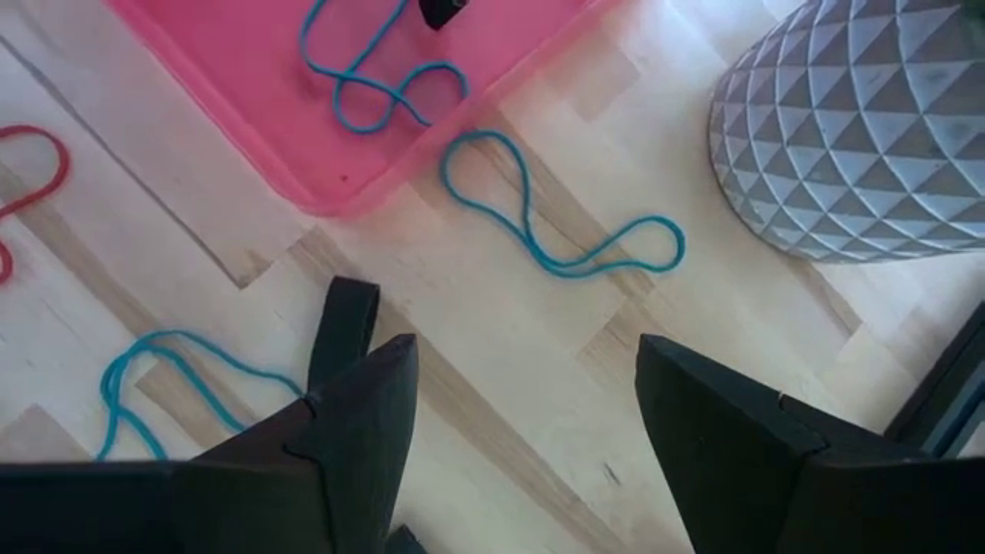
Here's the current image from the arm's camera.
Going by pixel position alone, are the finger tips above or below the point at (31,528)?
above

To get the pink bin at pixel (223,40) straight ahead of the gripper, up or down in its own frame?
up

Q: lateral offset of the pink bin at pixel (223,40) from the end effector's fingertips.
left: 13.5 cm

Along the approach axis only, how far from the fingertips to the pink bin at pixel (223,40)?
~15.8 cm

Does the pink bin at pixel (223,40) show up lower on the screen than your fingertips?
no

